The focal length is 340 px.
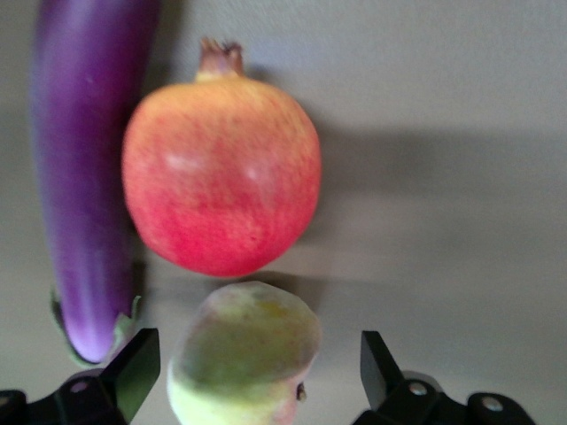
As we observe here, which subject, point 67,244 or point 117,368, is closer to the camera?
point 117,368

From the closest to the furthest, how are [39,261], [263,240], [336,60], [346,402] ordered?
1. [263,240]
2. [336,60]
3. [39,261]
4. [346,402]

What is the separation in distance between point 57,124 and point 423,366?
23.5cm

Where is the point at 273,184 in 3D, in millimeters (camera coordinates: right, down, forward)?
(-4, -9, 108)

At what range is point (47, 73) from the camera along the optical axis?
0.125m

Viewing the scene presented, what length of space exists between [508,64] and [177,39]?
146mm

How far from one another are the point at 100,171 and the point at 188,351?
88 millimetres

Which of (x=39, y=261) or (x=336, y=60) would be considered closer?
(x=336, y=60)

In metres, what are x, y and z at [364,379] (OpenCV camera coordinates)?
(0.032, 0.067, 0.139)

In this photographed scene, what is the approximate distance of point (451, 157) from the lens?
165mm

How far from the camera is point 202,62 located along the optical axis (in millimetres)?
119

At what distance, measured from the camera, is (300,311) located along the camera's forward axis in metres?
0.163

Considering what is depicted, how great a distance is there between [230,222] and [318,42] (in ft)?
0.310

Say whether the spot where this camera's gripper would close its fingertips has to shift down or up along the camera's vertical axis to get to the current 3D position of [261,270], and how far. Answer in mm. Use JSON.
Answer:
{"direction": "up", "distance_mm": 27}

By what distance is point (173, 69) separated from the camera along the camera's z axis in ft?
0.522

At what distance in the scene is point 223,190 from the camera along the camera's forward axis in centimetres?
10.4

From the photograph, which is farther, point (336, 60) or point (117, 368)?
point (336, 60)

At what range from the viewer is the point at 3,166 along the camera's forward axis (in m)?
0.185

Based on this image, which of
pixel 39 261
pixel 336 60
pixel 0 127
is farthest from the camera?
pixel 39 261

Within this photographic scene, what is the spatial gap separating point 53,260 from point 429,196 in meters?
0.190

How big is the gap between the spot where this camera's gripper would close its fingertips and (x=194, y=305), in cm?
6.6

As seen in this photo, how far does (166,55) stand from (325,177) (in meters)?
0.095

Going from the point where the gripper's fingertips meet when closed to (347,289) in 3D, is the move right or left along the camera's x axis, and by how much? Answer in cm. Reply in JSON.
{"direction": "right", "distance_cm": 4.7}

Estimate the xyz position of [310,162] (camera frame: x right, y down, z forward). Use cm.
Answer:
(0.9, -1.8, 12.0)

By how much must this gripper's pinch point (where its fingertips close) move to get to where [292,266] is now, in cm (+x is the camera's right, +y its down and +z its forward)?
(1.5, -3.0, 3.2)

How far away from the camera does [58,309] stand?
0.605 ft

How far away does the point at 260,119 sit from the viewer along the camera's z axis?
0.347 feet
